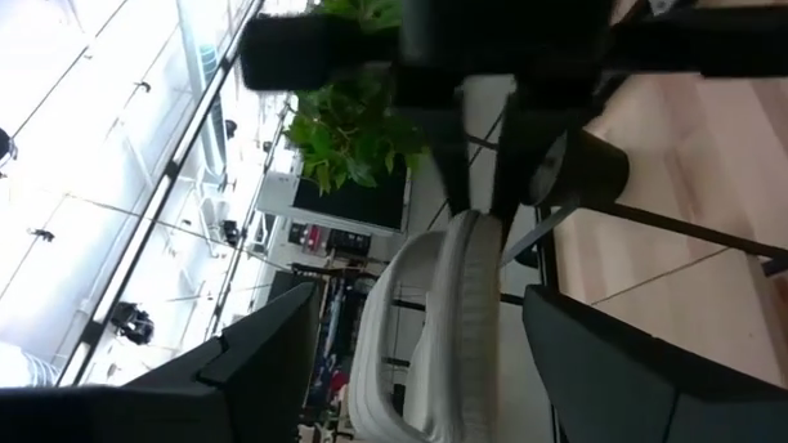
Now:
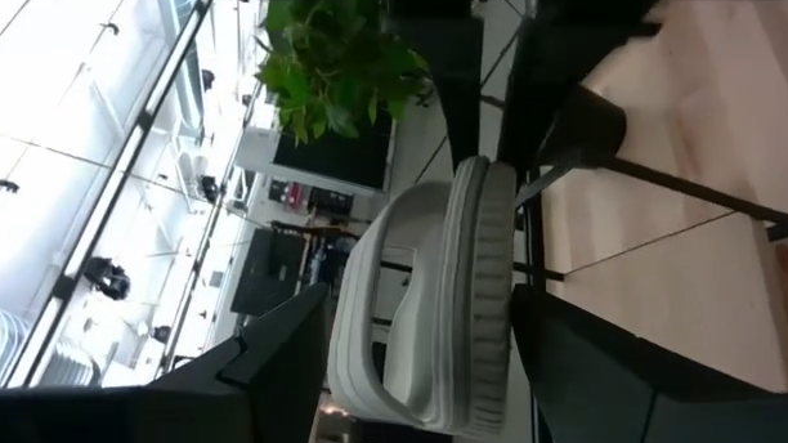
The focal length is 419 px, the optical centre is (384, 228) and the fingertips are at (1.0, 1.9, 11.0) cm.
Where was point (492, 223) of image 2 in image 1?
[478, 266]
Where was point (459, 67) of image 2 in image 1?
[450, 141]
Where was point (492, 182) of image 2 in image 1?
[478, 233]
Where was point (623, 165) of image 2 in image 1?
[622, 209]
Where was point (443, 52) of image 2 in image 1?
[437, 128]
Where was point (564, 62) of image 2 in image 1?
[538, 135]
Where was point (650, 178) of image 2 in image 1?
[648, 221]
